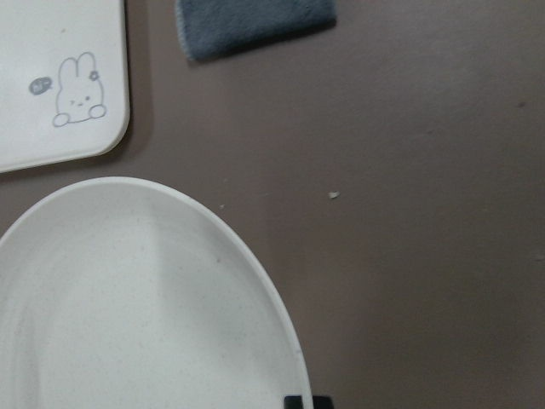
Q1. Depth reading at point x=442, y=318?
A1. The camera is 249 mm from point x=442, y=318.

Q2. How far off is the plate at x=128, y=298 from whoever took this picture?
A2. About 194 mm.

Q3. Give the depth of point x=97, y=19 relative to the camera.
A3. Approximately 353 mm.

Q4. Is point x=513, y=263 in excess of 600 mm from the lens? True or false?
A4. false

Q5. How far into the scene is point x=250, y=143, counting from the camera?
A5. I'd say 299 mm.

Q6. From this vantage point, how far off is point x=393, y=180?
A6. It's roughly 264 mm from the lens.

